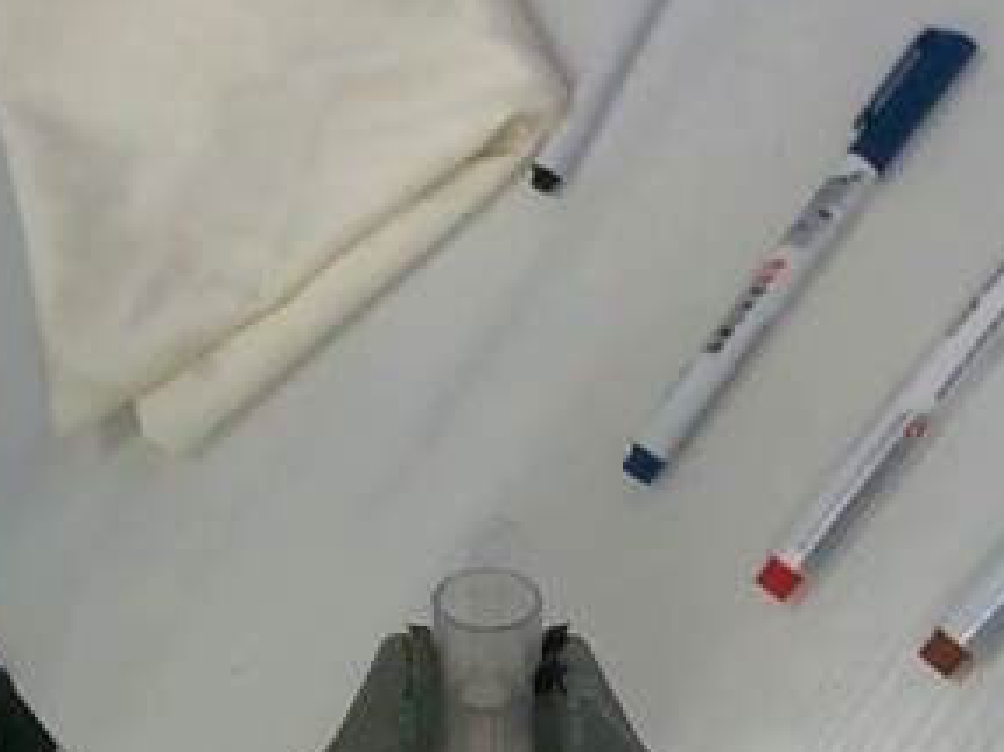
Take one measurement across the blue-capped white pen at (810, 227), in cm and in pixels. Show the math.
True size ~ 13.8 cm
Edge pixels: (630, 469), (956, 32)
Size in pixels = sqrt((956 - 630)**2 + (469 - 32)**2) = 545 px
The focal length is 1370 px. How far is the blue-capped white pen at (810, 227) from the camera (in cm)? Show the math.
Distance from the camera = focal length * true size / size in pixels = 1370 * 13.8 / 545 = 34.7 cm
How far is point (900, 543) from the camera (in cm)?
31.9
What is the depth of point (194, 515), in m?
0.430
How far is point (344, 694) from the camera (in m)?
0.381
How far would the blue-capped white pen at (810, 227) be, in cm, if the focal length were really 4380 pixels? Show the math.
Distance from the camera = focal length * true size / size in pixels = 4380 * 13.8 / 545 = 110.9 cm
